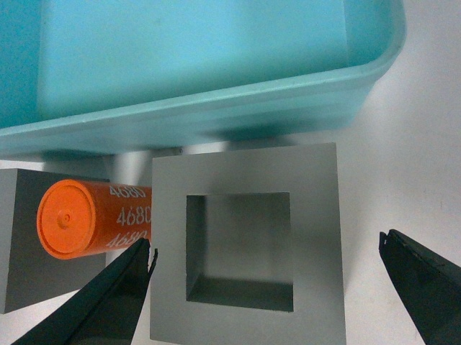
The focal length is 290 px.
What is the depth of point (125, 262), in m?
0.083
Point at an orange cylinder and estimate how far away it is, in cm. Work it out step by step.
Pixel: (85, 217)
Edges: (94, 182), (94, 254)
Size in the image = 254 - 182 = 72 px
Physical size ≈ 4.3 cm
Depth = focal length * physical size / size in the image = 290 * 4.3 / 72 = 17.3 cm
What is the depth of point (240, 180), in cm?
13.7
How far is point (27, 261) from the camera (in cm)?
18.8
